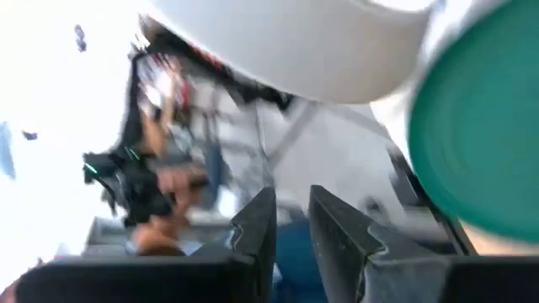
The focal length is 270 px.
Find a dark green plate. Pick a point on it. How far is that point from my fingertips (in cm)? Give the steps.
Where the fingertips would meet: at (295, 196), depth ≈ 10.9 cm
Dark green plate: at (474, 135), depth ≈ 30.8 cm
Ahead = object depth - fingertip depth = 30.8 - 10.9 = 19.9 cm
Right of the fingertips ≈ 22.4 cm
Down from the fingertips ≈ -3.5 cm
Straight-line distance = sqrt(ahead^2 + right^2 + down^2) = sqrt(19.9^2 + 22.4^2 + (-3.5)^2) = 30.2 cm
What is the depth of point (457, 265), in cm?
3.6
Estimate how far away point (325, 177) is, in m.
1.744
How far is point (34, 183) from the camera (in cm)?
245.3
